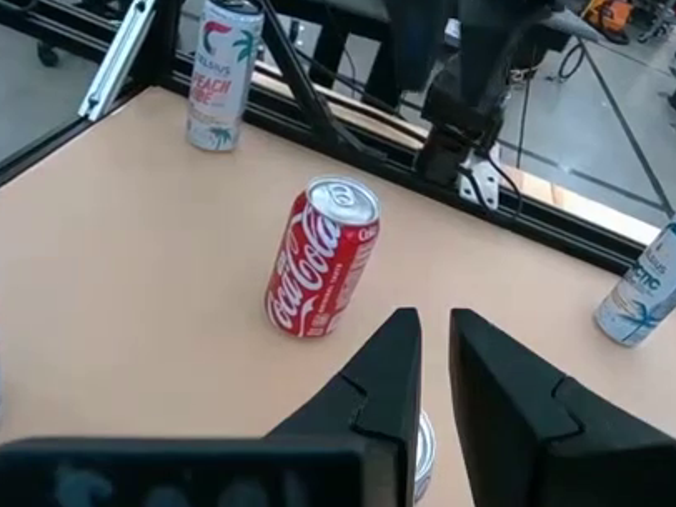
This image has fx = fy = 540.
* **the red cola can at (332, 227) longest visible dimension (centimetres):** 12.9
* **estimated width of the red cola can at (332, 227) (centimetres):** 6.1
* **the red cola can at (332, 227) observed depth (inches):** 14.1
